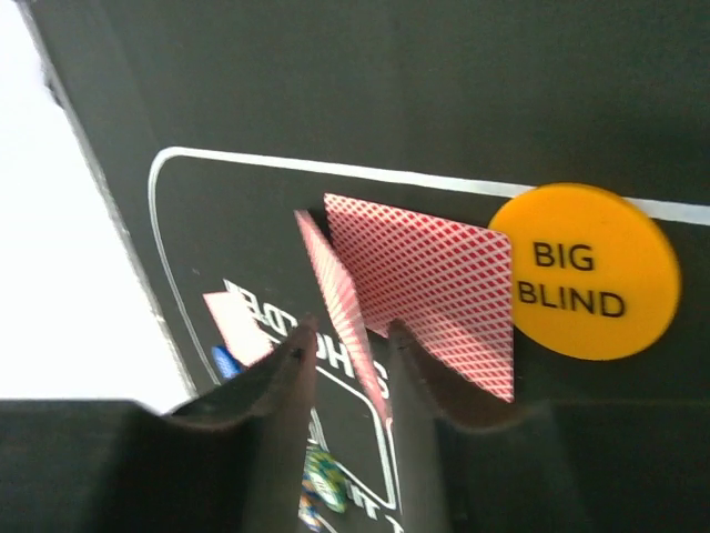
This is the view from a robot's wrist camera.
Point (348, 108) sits 15.0 cm from the camera.
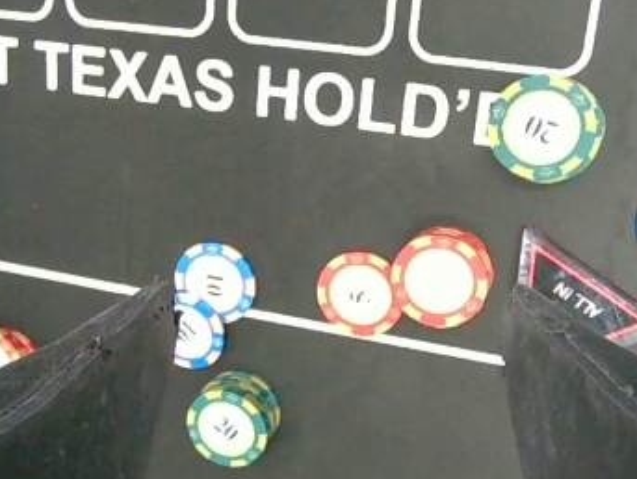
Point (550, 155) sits 27.3 cm from the camera.
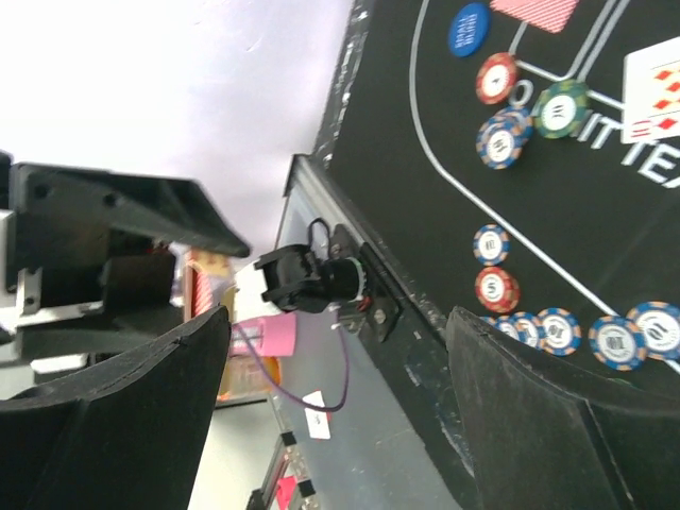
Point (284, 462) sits 94.0 cm from the camera.
